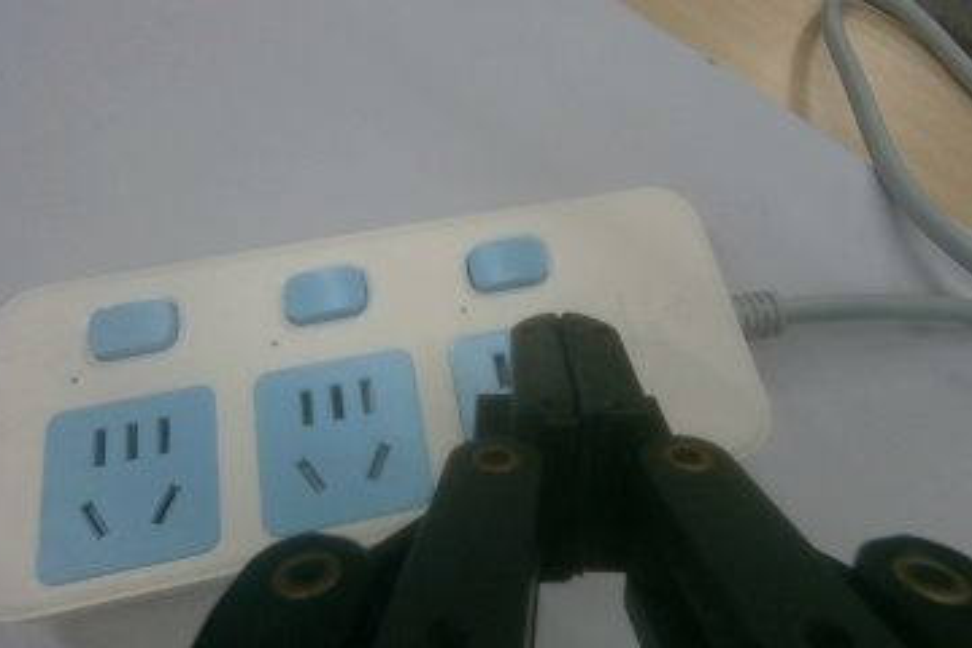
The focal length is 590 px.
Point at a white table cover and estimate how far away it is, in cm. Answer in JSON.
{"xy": [271, 122], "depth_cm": 18.9}
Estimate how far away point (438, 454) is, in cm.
12.3
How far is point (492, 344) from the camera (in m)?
0.132
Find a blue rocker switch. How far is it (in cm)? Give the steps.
Pixel: (328, 292)
Edge pixels: (285, 302), (365, 287)
Apparent size = sqrt((365 - 285)**2 + (302 - 287)**2) = 81 px
Actual size ~ 1.8 cm
Distance = focal length * actual size / apparent size = 590 * 1.8 / 81 = 13.1 cm
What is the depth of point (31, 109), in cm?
18.6
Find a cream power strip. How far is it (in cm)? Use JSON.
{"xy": [665, 271], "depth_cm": 14.1}
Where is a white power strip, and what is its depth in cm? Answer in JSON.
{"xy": [341, 406], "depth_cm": 12.5}
